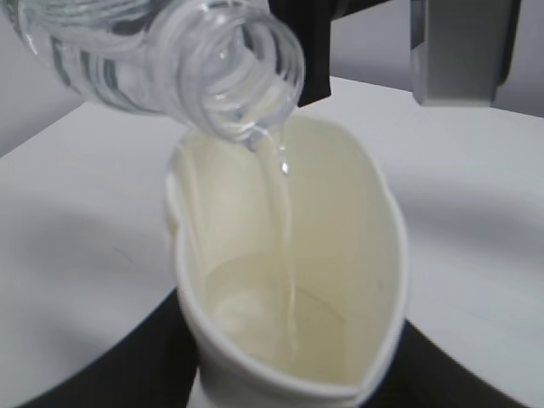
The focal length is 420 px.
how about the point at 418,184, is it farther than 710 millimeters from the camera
No
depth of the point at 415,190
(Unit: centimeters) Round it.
43 centimeters, roughly.
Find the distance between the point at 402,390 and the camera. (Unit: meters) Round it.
It's roughly 0.08 meters from the lens.
